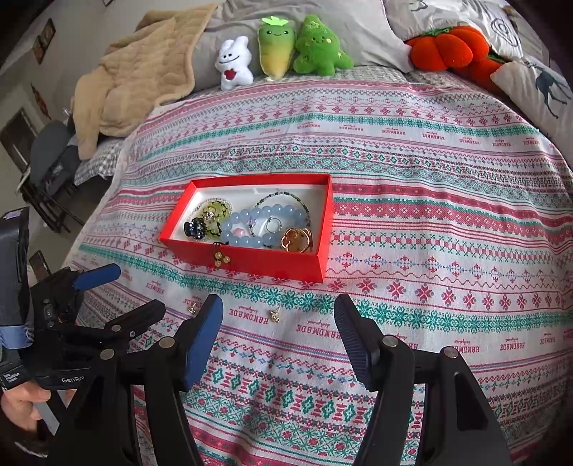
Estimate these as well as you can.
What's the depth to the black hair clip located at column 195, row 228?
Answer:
22.4 cm
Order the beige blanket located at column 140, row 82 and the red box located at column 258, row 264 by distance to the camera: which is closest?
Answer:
the red box
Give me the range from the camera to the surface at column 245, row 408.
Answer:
15.6 cm
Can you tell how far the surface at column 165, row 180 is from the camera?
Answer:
37.8 cm
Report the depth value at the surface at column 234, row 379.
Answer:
17.5 cm
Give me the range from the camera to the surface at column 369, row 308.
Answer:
17.6 cm
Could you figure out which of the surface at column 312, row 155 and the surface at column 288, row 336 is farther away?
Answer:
the surface at column 312, row 155
